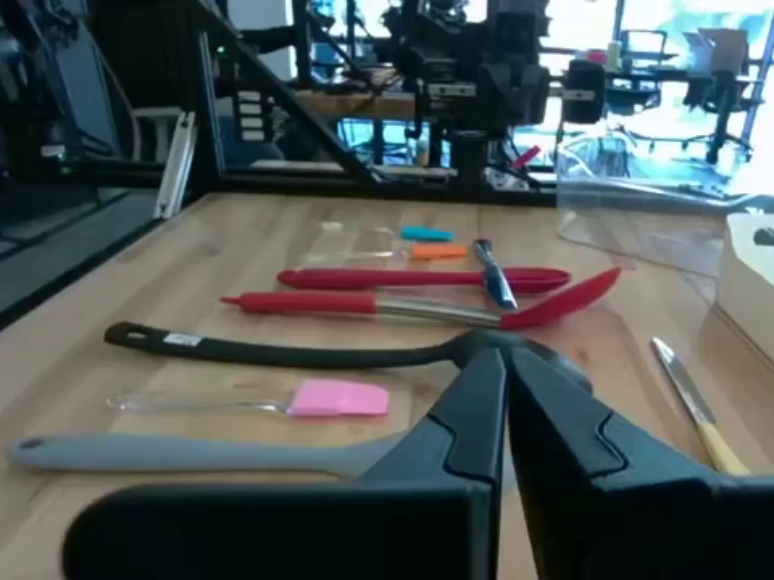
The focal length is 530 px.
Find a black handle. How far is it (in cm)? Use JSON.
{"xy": [166, 343], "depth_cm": 37.6}
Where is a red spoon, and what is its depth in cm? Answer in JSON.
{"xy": [263, 303], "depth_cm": 43.1}
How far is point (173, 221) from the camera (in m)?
0.62
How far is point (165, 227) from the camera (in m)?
0.60
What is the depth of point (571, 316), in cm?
46.0
